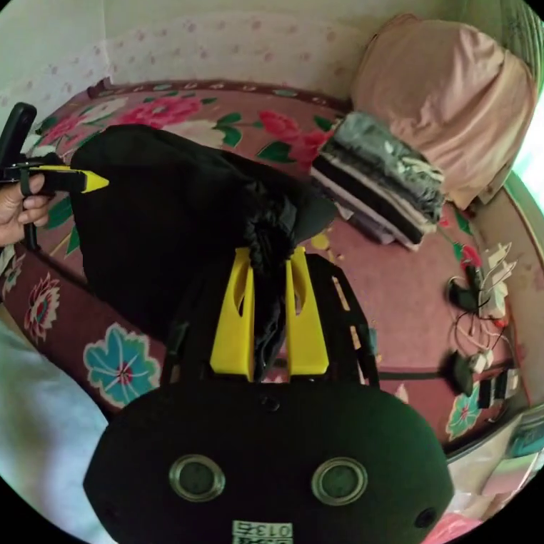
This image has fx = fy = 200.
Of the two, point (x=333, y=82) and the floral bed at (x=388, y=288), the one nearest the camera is the floral bed at (x=388, y=288).
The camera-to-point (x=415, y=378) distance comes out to 32 cm.
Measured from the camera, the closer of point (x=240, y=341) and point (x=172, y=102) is point (x=240, y=341).
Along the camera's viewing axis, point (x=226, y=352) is 7 cm out.
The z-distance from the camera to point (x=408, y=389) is 31 cm.
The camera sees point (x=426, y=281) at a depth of 43 cm.
